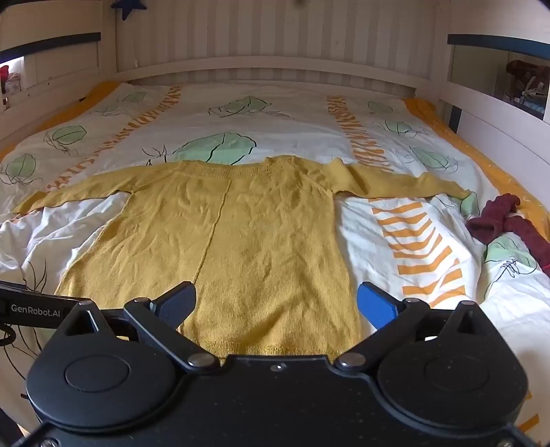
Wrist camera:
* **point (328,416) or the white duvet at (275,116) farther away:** white duvet at (275,116)
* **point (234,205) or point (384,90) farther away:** point (384,90)
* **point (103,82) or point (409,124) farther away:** point (103,82)
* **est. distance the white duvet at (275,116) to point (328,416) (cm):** 94
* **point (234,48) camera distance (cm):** 112
